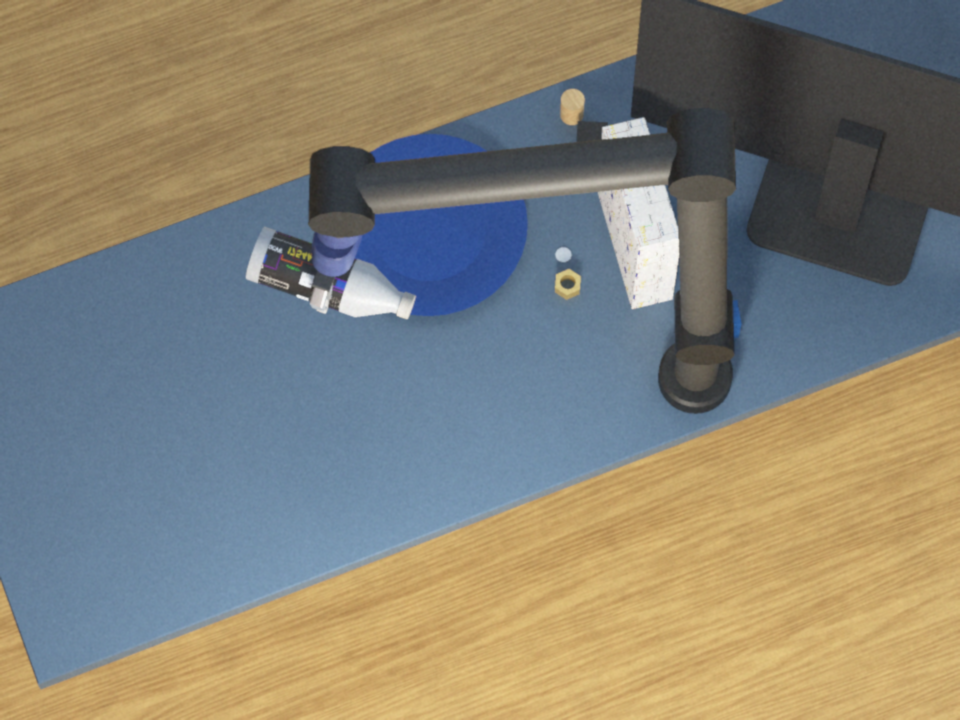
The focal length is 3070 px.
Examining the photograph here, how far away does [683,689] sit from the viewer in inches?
184.46

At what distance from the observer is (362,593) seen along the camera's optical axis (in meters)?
4.741

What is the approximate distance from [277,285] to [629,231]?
0.488 m

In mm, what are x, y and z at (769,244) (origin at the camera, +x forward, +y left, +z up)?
(4026, -380, 151)

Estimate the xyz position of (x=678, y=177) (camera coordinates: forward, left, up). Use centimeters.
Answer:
(326.7, -21.1, 19.4)

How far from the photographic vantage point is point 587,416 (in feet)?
12.979

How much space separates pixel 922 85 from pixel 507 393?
2.277ft

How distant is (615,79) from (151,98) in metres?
1.164

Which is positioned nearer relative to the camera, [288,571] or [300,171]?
[288,571]

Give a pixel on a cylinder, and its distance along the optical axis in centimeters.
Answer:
[572, 106], 405.6 centimeters

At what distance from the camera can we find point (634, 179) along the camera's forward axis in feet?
10.815

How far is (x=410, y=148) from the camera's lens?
160.28 inches

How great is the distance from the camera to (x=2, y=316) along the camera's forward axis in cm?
400.9

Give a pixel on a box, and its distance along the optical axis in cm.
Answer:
(642, 232), 381.7 cm

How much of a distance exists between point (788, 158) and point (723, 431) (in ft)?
3.129

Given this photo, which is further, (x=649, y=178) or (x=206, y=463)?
(x=206, y=463)

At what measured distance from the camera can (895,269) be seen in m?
4.013

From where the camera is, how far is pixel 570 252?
403.2 cm

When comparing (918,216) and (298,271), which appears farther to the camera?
(918,216)
